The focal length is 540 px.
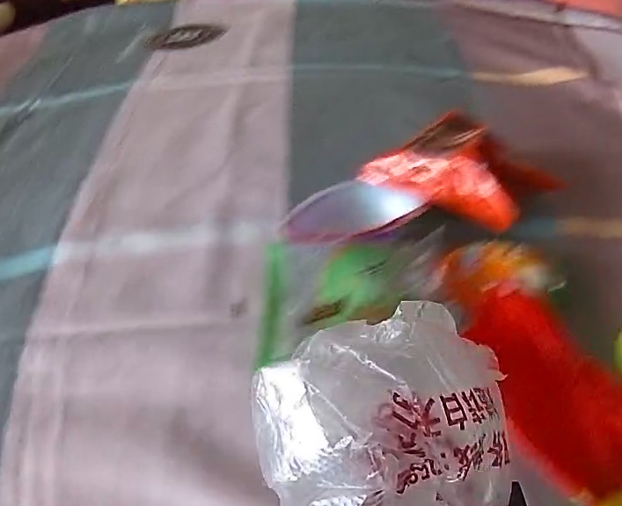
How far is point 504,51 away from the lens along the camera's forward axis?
0.486 meters

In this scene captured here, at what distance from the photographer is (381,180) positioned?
0.284 metres

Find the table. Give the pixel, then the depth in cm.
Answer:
(6, 255), 28.9 cm

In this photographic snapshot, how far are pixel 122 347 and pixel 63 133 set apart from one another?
0.231 metres

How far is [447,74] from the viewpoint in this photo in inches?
17.46

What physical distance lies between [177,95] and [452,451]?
0.385 metres

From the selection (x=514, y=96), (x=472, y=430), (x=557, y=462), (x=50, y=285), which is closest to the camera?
(x=472, y=430)

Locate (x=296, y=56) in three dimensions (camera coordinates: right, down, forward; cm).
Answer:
(-2.0, -17.5, 46.2)

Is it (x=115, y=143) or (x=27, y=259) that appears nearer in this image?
(x=27, y=259)

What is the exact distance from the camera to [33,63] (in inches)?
19.75

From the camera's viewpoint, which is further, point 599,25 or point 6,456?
point 599,25

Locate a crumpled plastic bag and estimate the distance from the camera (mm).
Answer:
(391,430), 92 mm

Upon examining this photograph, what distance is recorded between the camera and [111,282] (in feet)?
0.874

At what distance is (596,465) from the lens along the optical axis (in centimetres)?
17.2

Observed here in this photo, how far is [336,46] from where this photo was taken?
481mm

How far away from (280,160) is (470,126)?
0.385 ft

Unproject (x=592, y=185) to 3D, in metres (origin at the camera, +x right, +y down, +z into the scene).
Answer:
(0.185, -0.053, 0.330)

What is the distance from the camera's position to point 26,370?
22.8cm

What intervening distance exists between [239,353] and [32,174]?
23.1cm
